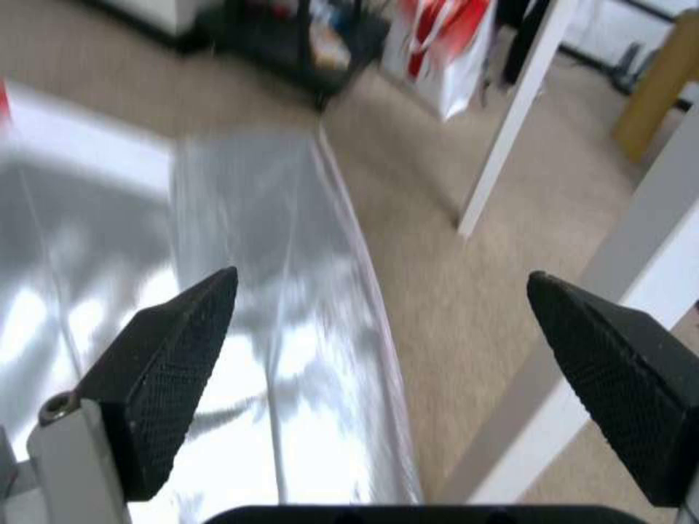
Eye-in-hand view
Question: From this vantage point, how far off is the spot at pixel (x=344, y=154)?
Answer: 33.0 in

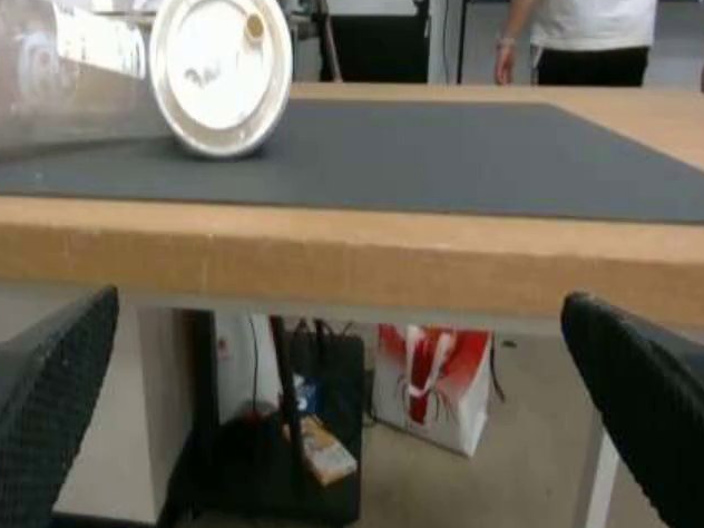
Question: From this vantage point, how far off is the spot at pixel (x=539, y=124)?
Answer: 16.8 in

